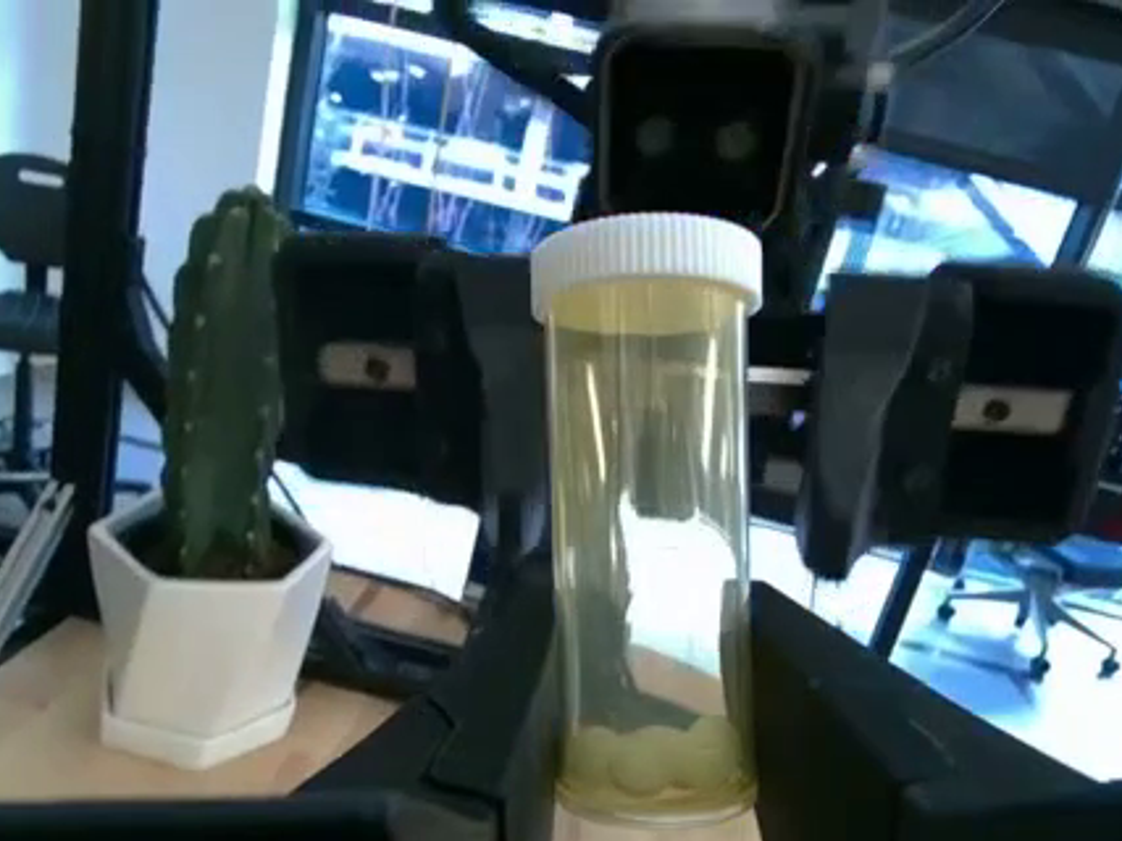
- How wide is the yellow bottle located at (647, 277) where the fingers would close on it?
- 2.2 centimetres
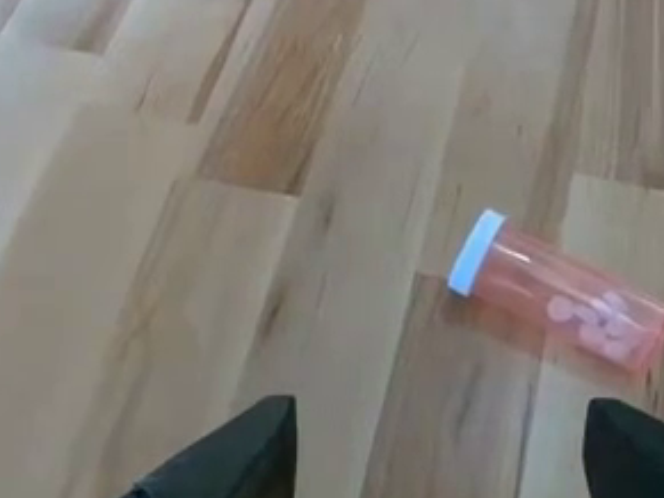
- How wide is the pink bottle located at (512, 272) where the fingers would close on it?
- 2.3 centimetres
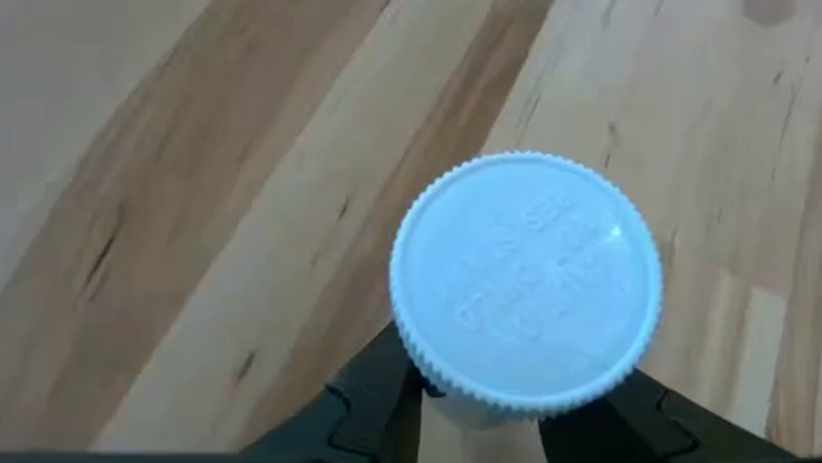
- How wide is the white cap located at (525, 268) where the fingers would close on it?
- 3.2 centimetres
